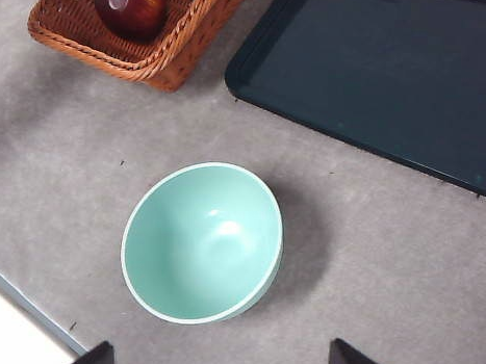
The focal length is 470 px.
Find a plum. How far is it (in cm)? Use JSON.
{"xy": [132, 13], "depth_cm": 43.9}
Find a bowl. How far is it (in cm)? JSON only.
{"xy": [202, 241], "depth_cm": 38.1}
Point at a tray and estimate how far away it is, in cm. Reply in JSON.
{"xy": [387, 78], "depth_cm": 37.8}
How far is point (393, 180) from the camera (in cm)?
35.0
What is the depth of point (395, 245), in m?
0.333
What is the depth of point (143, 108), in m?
0.462
